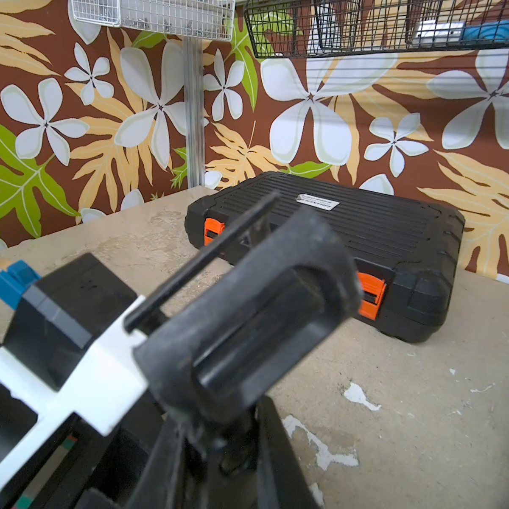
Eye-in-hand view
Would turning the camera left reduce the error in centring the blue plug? yes
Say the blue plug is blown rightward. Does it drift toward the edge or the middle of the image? the middle
